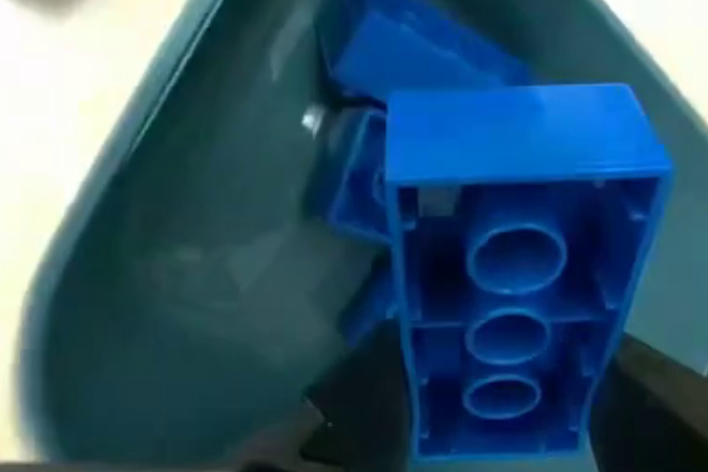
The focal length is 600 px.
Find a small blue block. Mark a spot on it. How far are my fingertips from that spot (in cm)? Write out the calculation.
Where the fingertips would meet: pixel (490, 349), depth ≈ 11.0 cm
Small blue block: pixel (346, 194), depth ≈ 15.4 cm
Forward = object depth - fingertip depth = 15.4 - 11.0 = 4.4 cm
Right of the fingertips ≈ -3.3 cm
Down from the fingertips ≈ -3.2 cm
Straight-line distance = √(forward² + right² + down²) = √(4.4² + (-3.3)² + (-3.2)²) = 6.4 cm
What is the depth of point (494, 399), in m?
0.097
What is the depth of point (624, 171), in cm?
6.3
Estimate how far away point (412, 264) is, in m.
0.079
